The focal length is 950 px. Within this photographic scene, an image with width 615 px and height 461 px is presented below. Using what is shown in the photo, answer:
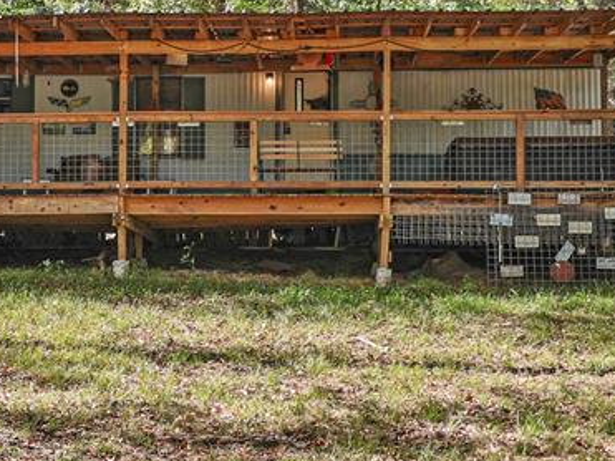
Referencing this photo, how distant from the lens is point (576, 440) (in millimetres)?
6197

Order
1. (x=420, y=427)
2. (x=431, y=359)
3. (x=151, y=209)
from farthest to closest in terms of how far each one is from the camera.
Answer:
(x=151, y=209) → (x=431, y=359) → (x=420, y=427)

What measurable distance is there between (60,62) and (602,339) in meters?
9.37

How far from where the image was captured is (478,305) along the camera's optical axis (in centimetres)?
1068

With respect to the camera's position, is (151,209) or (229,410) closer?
(229,410)

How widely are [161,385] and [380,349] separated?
2299 millimetres

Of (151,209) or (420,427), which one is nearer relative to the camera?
(420,427)

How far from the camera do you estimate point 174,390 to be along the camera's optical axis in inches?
273

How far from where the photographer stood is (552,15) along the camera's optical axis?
1155 cm

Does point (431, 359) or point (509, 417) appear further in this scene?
point (431, 359)

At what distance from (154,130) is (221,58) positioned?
1561 millimetres

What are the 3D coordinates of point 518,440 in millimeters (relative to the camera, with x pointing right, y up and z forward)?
(1287, -1276, 6151)

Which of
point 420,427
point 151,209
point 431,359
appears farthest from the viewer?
point 151,209

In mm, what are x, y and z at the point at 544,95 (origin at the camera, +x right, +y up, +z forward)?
(3620, 2107, 14770)

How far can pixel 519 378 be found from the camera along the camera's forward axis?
7700mm

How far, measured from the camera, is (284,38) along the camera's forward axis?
12.7 metres

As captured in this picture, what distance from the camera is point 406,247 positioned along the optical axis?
14.2 meters

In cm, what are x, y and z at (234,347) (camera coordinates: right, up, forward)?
(-65, -100, 841)

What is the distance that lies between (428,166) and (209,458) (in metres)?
9.97

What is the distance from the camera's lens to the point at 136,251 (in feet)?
44.5

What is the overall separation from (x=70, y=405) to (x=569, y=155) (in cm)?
932

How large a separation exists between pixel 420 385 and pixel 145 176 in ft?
25.2

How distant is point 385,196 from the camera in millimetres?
12215
